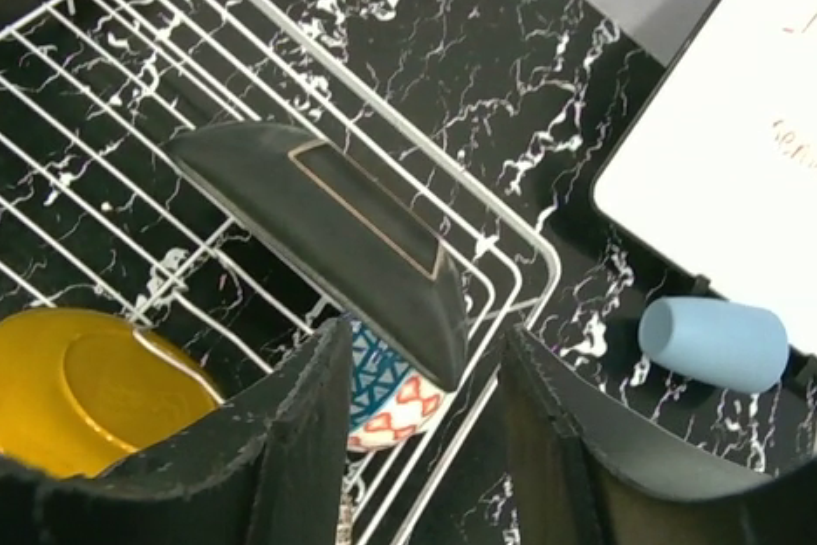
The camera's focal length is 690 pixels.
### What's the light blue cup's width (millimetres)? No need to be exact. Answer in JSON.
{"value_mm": 69}

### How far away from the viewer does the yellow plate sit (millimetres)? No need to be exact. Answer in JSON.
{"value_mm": 308}

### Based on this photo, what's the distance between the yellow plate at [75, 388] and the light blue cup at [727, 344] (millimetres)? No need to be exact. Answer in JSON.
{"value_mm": 479}

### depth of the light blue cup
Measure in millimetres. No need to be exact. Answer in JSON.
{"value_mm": 562}

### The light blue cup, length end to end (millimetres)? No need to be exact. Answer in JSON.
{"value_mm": 121}

